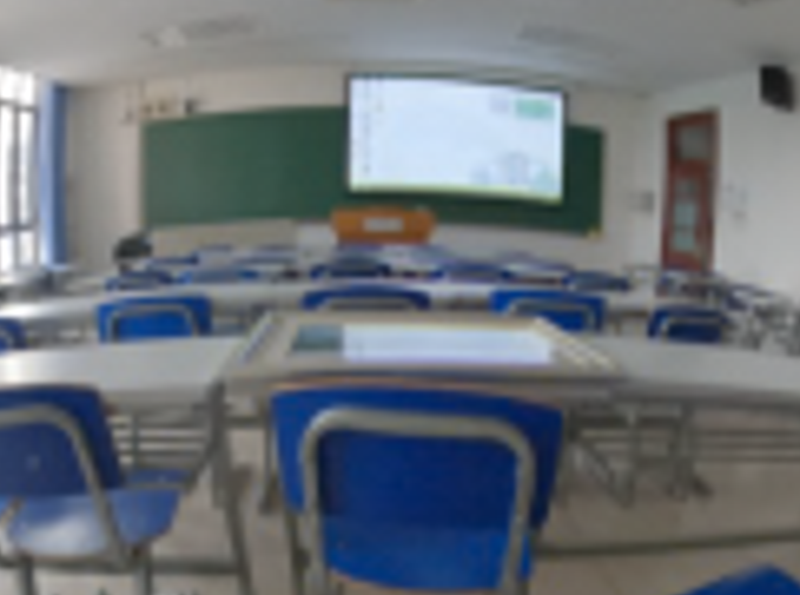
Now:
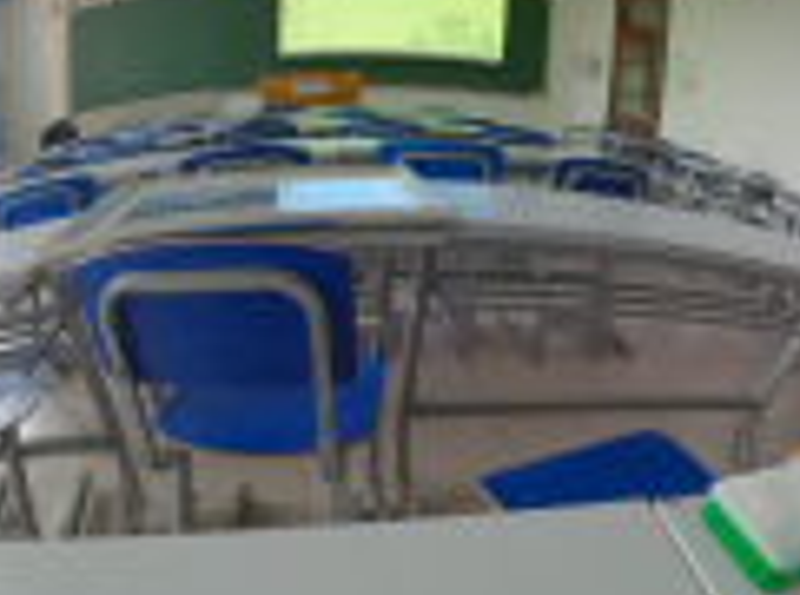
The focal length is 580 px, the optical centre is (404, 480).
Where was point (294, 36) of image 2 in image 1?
[362, 169]
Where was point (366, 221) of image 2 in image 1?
[545, 375]
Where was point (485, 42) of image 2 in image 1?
[545, 180]
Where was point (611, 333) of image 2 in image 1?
[692, 475]
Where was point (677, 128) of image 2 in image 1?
[729, 262]
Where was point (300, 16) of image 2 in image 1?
[368, 149]
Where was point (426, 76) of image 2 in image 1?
[489, 215]
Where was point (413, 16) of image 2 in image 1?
[476, 153]
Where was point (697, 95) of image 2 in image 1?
[746, 226]
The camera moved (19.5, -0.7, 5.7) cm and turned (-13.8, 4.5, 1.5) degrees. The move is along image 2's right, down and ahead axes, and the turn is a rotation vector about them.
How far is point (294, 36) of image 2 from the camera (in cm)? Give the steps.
Same point in image 1: (362, 169)
Lens distortion: too large to triangulate
Estimated depth ≈ 472.0 cm
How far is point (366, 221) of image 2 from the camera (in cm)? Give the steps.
Same point in image 1: (545, 375)
Lens distortion: too large to triangulate
Estimated depth ≈ 74.6 cm
